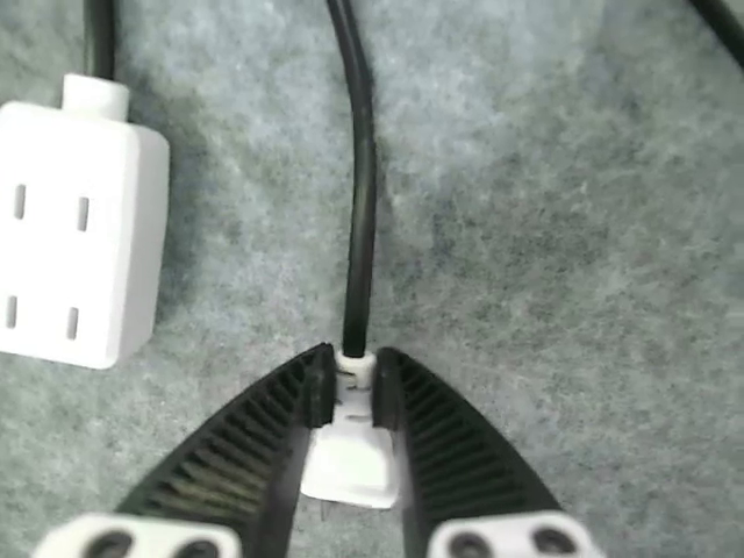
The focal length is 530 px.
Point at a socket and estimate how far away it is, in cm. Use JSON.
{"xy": [70, 269], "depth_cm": 11.0}
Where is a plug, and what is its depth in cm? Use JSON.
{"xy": [347, 460], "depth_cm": 13.1}
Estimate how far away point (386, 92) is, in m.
0.12
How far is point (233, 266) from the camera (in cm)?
13.0
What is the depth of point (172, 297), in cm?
13.3
